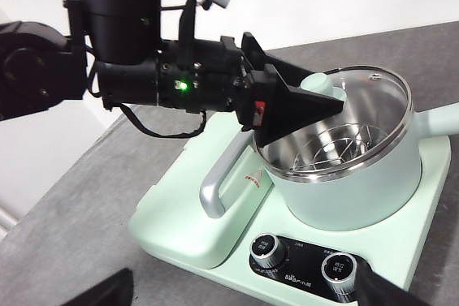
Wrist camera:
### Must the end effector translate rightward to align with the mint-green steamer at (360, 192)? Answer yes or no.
yes

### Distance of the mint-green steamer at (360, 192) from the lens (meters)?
0.335

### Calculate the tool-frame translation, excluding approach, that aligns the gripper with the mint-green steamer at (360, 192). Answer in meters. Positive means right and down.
[0.106, 0.050]

